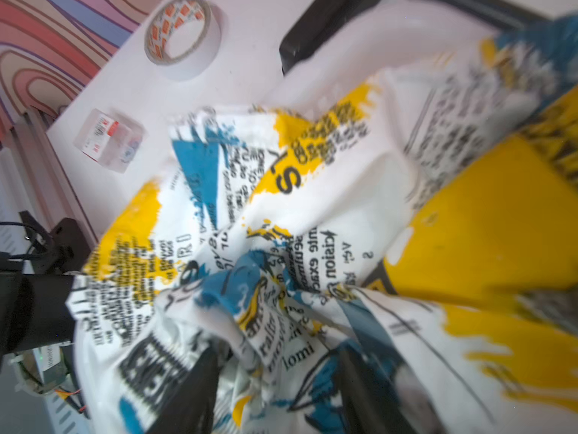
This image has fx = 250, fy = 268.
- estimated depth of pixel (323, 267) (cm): 10.8
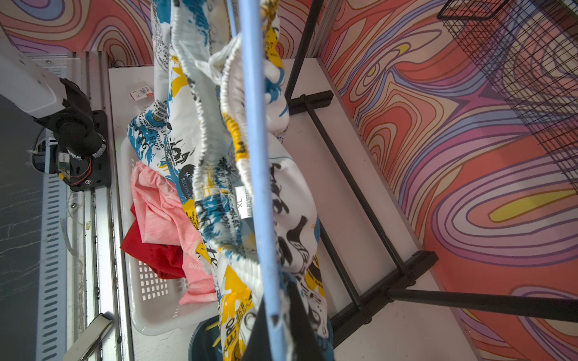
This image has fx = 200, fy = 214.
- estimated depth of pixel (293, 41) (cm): 78.1
